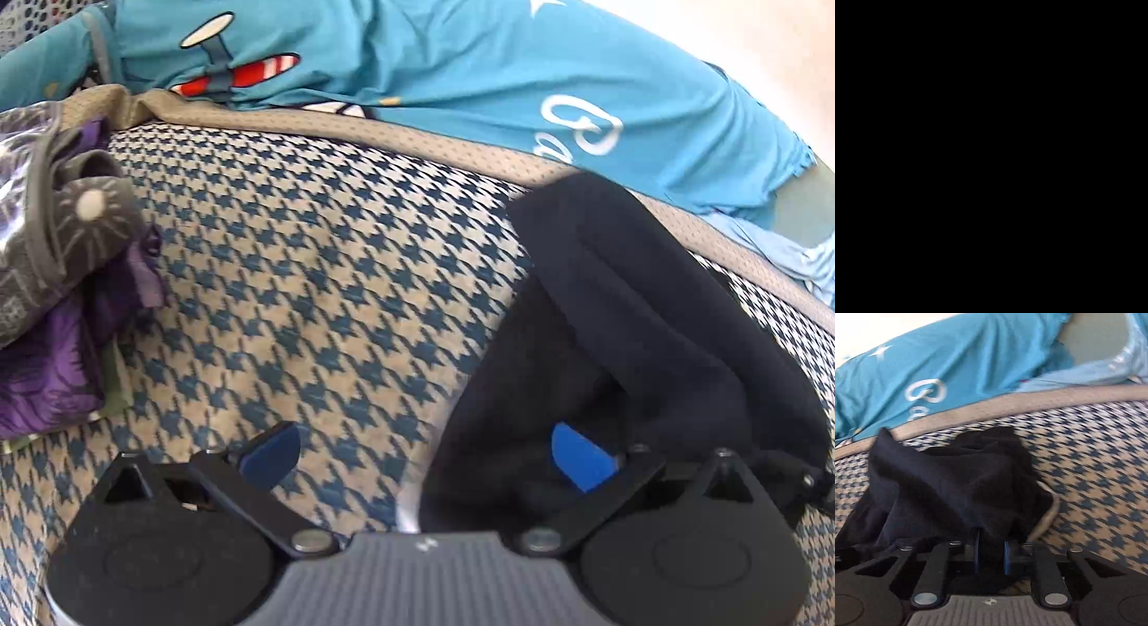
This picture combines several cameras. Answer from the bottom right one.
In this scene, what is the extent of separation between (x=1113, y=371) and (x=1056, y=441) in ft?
0.544

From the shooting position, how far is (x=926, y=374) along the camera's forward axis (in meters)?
0.344

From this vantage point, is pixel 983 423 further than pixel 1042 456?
Yes

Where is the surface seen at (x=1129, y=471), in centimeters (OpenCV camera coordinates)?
(15.2, 0.0, 21.1)

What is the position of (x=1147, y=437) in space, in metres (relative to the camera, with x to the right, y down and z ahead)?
(0.200, -0.044, 0.234)

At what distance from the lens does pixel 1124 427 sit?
25.6 cm

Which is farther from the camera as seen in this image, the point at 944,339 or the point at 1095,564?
the point at 944,339

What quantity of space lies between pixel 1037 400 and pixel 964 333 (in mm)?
160

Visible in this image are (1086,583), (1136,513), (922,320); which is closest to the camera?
(1086,583)

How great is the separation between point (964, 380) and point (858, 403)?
22.1 cm

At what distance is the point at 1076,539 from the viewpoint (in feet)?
0.605

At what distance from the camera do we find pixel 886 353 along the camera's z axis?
33.1 centimetres

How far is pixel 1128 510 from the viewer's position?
7.27 inches

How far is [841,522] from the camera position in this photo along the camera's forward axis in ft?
0.895

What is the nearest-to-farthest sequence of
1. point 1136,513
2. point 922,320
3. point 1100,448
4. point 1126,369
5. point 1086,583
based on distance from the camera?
point 1086,583 → point 1136,513 → point 1100,448 → point 1126,369 → point 922,320

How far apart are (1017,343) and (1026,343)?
13mm

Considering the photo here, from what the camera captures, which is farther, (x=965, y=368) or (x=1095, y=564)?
(x=965, y=368)

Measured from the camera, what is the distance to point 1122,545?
166mm

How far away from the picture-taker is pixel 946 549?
0.087 meters

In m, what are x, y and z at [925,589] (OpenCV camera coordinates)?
(-0.020, 0.036, 0.058)

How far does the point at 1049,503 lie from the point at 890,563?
0.446ft

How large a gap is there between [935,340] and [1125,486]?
13.61 inches

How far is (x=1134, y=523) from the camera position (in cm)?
17.5
